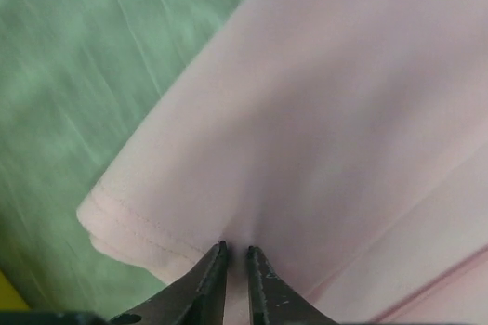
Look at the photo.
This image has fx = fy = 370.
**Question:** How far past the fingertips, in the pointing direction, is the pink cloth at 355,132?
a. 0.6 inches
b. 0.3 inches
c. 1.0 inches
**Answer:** c.

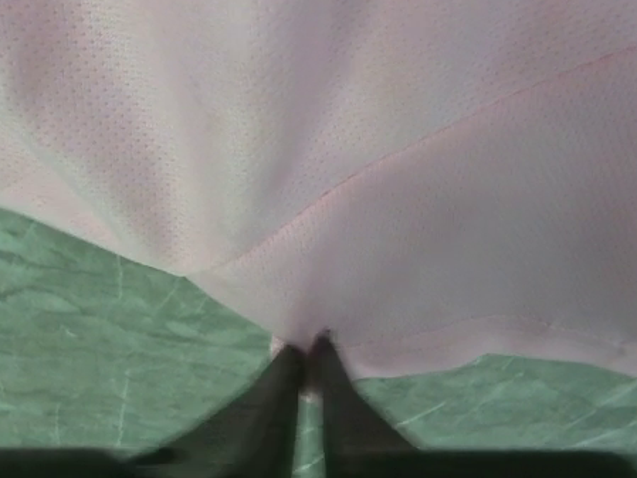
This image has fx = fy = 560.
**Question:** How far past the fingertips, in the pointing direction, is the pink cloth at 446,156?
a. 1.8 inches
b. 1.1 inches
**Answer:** b.

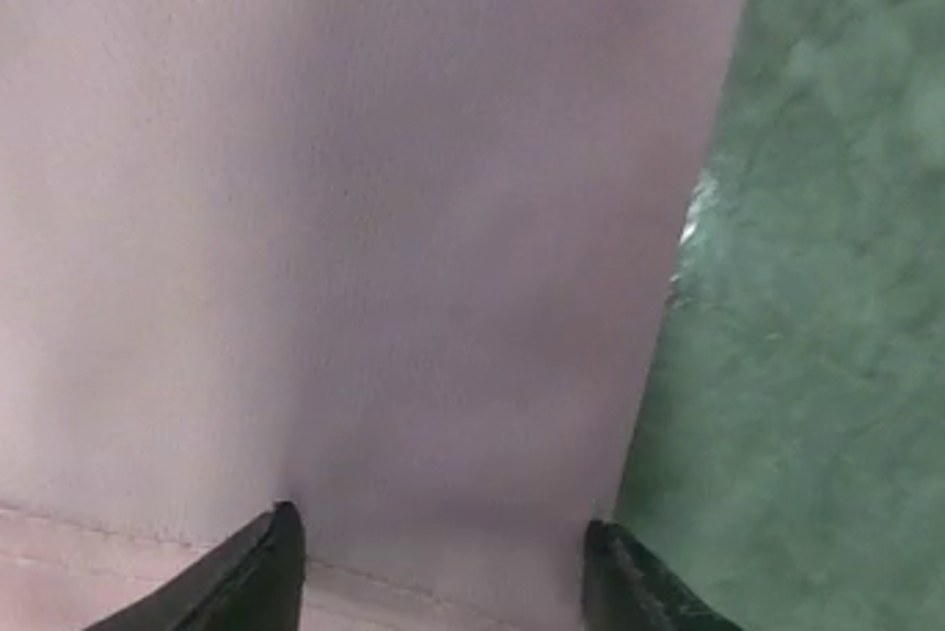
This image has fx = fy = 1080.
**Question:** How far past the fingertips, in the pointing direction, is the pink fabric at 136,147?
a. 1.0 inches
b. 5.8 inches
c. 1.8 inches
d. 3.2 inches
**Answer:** a.

